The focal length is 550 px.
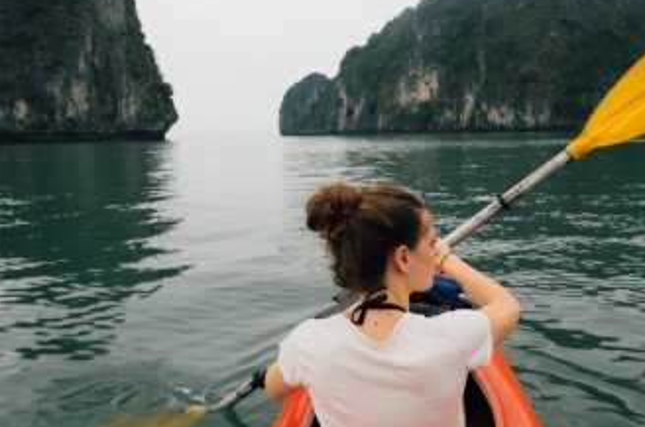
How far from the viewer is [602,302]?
7.19m

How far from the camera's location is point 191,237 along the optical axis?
45.6ft

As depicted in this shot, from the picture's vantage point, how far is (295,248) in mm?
12120

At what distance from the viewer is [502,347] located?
6.19 meters

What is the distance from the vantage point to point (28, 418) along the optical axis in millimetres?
5690

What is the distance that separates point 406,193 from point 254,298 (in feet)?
23.0

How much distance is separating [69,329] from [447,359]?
7.04 meters

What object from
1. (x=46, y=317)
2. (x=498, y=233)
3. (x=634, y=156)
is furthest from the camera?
(x=634, y=156)

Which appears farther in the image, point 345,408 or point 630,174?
point 630,174

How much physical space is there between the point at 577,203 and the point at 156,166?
102 ft

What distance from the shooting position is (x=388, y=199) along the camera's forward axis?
2.05m

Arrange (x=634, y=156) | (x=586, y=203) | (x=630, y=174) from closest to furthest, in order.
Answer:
(x=586, y=203), (x=630, y=174), (x=634, y=156)

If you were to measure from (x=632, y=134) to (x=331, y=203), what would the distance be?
11.8 feet

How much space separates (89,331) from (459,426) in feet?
21.7

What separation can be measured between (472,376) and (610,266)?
663 centimetres

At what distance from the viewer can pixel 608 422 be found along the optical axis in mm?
4470

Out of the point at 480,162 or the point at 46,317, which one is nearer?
the point at 46,317

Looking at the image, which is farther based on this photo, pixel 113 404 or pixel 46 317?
pixel 46 317

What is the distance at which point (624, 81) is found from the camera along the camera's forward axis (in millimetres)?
4942

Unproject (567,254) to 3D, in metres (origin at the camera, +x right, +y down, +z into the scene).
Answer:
(4.57, 0.77, 9.77)

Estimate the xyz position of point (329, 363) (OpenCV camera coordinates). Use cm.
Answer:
(4, 55, 208)

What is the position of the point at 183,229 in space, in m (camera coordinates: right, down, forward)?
(-3.46, 0.39, 15.00)

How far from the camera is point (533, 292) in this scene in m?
7.90
